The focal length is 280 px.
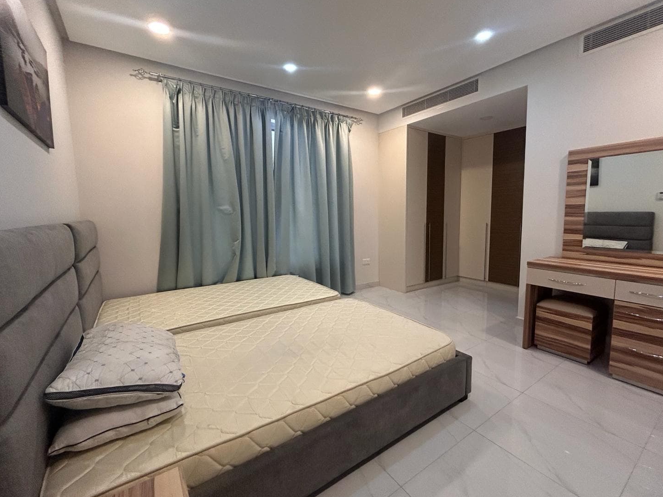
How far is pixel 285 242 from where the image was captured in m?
3.35

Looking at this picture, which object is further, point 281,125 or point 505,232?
point 505,232

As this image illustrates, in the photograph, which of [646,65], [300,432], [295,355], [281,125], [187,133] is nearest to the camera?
[300,432]

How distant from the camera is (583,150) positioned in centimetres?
220

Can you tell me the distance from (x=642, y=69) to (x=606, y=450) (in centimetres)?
256

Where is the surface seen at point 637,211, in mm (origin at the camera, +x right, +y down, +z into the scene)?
(2372, -285, 2030)

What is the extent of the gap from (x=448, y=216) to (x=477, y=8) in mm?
2868

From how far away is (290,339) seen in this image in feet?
5.62

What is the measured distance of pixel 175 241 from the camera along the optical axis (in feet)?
9.19

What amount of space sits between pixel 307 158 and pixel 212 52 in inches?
54.8

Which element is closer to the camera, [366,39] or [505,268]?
[366,39]

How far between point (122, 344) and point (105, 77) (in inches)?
100.0

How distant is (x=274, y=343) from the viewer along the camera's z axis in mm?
1661

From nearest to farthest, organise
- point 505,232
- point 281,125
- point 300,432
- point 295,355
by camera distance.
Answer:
1. point 300,432
2. point 295,355
3. point 281,125
4. point 505,232

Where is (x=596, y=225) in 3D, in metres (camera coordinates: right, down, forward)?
(2.21, -0.20, 2.20)

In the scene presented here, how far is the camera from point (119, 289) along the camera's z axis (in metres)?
2.69

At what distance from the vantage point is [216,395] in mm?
1213

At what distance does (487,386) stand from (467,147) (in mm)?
3697

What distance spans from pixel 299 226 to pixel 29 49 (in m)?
2.44

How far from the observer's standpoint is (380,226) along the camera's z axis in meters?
4.24

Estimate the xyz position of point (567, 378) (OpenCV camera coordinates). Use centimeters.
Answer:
(166, 91, 190)

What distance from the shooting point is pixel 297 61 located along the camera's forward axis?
8.39 ft
